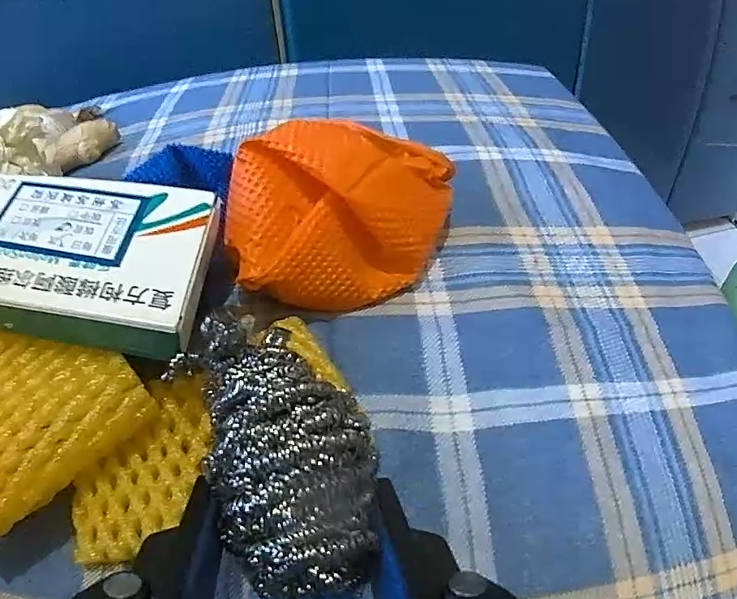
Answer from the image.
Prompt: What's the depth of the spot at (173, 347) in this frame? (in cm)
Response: 12.0 cm.

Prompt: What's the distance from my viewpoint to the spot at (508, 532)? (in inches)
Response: 4.9 in.

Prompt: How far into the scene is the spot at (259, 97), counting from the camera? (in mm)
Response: 323 mm.

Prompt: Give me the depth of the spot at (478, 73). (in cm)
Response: 35.9 cm.

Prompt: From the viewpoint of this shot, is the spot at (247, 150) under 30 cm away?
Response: Yes.

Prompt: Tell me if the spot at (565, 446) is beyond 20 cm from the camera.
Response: No.

